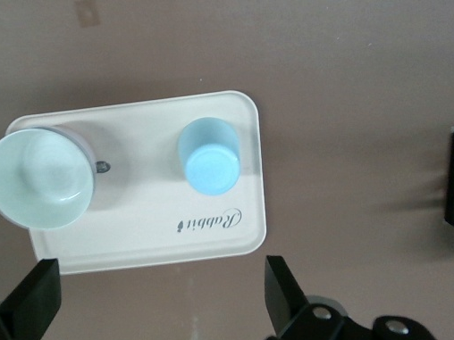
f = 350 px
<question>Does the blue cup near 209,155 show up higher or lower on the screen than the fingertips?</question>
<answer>The blue cup near 209,155 is higher in the 2D image.</answer>
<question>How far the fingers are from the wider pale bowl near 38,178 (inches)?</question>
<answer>About 12 in from the wider pale bowl near 38,178.</answer>
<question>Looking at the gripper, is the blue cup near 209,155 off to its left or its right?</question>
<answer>I'd say right.</answer>
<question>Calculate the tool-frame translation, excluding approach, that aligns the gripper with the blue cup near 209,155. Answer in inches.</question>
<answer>To center the blue cup near 209,155 on the tool axis, the gripper moves 1 in to the right and 1 in up.</answer>
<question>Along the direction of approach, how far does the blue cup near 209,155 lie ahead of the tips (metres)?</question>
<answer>Around 0.18 m to go.</answer>
